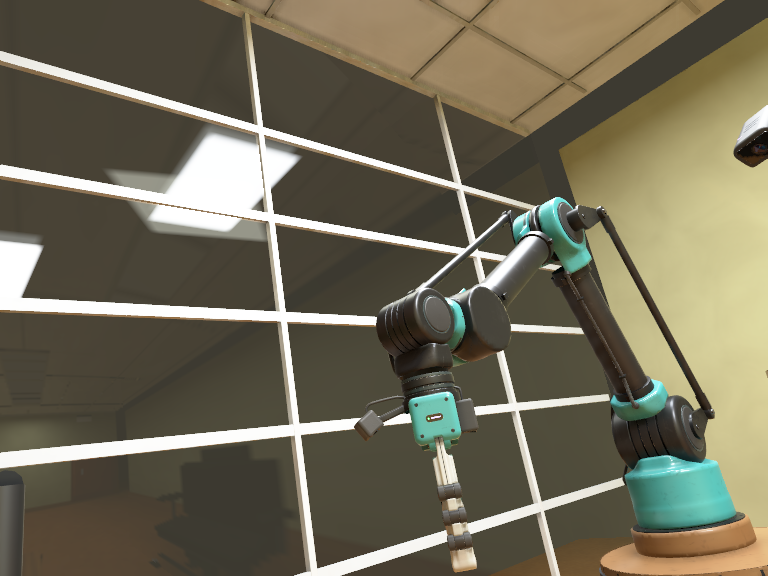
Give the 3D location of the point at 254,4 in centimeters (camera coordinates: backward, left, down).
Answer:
(-241.2, 57.4, -125.7)

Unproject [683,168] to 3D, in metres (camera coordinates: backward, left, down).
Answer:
(-3.381, -1.861, -0.743)

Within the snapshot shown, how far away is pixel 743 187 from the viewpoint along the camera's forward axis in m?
3.120

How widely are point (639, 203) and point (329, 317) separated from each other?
98.38 inches

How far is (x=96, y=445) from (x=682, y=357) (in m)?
1.424

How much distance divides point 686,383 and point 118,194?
10.501 feet

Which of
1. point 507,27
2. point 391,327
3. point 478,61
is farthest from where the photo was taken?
point 478,61

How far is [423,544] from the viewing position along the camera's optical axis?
1.978 metres

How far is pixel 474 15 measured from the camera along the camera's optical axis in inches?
106.14

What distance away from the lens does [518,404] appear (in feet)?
8.560

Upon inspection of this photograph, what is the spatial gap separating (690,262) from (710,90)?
1.047m

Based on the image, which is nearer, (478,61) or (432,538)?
(432,538)

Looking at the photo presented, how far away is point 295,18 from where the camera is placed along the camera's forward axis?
99.32 inches

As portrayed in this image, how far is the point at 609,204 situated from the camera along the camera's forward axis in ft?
12.261

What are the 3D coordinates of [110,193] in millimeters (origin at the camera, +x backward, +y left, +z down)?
(-1718, 864, -298)

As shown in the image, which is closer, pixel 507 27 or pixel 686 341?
pixel 507 27

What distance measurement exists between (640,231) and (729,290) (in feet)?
2.138

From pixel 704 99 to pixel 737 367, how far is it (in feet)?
5.307

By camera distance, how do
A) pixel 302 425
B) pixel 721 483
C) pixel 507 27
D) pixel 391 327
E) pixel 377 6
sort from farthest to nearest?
pixel 507 27
pixel 377 6
pixel 302 425
pixel 721 483
pixel 391 327

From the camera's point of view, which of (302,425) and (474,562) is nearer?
(474,562)

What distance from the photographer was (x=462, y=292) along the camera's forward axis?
730mm

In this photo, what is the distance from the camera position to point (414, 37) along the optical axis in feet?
9.066

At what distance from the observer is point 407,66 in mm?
2953
